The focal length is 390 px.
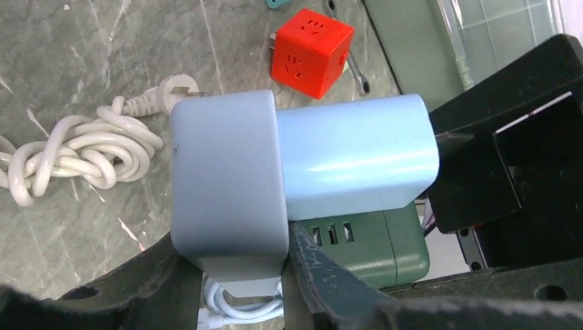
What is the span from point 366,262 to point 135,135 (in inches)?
7.08

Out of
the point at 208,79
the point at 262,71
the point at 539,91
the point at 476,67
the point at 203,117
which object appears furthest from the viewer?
the point at 476,67

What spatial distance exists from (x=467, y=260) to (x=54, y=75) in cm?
28.9

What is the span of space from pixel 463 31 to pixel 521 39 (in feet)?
0.219

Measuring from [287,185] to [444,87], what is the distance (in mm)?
532

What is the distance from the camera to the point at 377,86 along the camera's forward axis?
0.595 metres

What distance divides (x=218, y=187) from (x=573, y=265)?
139 mm

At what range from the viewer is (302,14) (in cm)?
40.4

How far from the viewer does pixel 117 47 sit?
0.980ft

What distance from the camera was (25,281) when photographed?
24.3 cm

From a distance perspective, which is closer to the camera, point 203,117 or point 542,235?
point 203,117

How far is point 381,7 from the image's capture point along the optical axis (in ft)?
1.838

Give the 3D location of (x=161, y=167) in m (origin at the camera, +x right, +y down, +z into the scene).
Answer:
(-0.109, 0.002, 0.322)

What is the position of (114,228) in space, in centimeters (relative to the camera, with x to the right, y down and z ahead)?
(-13.6, 4.9, 28.9)

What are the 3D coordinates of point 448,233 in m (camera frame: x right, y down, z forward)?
(0.086, 0.037, 0.220)

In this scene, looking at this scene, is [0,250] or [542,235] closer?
[542,235]

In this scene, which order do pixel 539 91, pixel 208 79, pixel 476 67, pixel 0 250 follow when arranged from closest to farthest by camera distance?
pixel 539 91 → pixel 0 250 → pixel 208 79 → pixel 476 67

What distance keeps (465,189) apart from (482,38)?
385 mm

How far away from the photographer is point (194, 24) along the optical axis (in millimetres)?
355

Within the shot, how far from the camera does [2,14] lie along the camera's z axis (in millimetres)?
241

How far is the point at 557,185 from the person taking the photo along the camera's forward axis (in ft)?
0.590

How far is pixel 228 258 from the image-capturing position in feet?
0.335

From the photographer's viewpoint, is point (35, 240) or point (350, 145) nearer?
point (350, 145)
